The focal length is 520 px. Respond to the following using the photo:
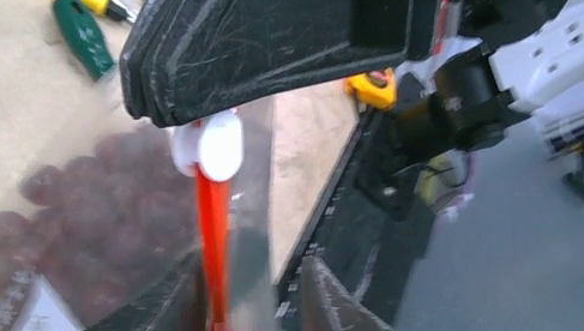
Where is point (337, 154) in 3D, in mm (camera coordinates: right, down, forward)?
(46, -11, 530)

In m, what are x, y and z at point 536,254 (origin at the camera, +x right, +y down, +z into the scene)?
(0.320, 0.117, 0.679)

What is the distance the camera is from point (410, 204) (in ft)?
1.82

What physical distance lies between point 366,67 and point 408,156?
444mm

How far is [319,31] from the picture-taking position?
130mm

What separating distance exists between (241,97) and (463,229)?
542 mm

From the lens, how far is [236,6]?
103mm

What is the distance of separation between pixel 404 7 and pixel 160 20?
0.07m

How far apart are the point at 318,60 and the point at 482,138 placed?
15.49 inches

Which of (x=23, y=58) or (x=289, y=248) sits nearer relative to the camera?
(x=23, y=58)

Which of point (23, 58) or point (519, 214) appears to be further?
point (519, 214)

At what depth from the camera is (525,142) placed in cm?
76.8

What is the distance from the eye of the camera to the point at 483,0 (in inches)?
9.66

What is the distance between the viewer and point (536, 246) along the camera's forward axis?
0.69 m

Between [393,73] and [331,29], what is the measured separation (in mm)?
502

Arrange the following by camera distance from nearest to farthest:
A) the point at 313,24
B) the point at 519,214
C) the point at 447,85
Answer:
the point at 313,24 → the point at 447,85 → the point at 519,214

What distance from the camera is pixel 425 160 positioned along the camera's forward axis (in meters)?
0.57

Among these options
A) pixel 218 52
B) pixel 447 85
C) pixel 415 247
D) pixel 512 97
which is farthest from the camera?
pixel 415 247

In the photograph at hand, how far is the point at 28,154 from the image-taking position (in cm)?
34.7

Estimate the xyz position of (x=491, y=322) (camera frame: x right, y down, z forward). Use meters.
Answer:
(0.221, 0.174, 0.574)

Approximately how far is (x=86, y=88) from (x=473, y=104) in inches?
13.05

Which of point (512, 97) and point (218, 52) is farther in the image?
point (512, 97)

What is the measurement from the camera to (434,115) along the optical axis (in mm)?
527
